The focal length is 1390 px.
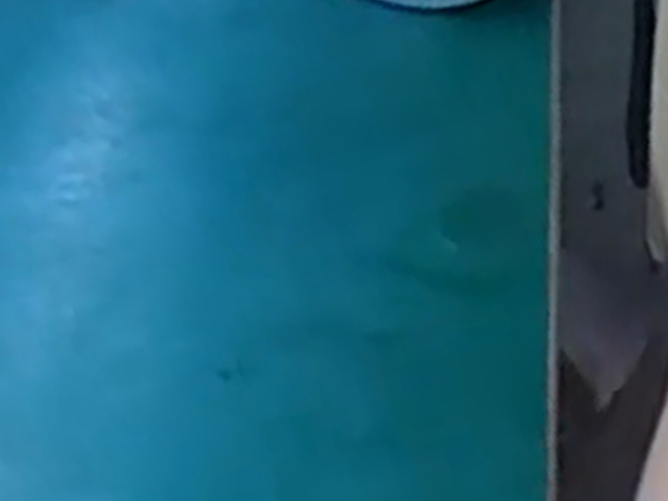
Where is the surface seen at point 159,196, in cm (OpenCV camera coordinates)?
(-5.7, -1.8, 45.4)

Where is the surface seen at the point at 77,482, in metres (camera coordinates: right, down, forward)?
(-0.071, 0.064, 0.385)

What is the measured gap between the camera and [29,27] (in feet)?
1.657

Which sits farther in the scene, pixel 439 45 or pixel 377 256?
pixel 439 45

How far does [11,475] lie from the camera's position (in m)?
0.387

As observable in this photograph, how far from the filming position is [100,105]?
47.9 centimetres

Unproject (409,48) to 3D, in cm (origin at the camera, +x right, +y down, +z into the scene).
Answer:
(2.7, -7.1, 49.4)

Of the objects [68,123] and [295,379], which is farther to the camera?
[68,123]

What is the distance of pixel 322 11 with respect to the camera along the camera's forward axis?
0.509m

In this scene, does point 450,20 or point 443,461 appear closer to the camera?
point 443,461

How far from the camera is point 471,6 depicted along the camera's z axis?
497 millimetres

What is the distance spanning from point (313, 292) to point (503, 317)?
0.058 metres

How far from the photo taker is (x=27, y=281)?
429 millimetres

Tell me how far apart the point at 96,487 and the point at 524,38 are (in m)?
0.218

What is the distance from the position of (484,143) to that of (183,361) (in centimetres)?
12.5

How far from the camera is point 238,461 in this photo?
1.269 ft

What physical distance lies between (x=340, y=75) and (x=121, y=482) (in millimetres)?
172

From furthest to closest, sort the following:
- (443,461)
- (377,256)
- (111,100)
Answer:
(111,100) > (377,256) > (443,461)

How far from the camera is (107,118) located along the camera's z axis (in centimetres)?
47.6

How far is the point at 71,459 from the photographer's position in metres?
0.390

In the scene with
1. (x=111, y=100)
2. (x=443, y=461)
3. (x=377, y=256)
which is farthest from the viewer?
(x=111, y=100)

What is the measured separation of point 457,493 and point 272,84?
0.181 m
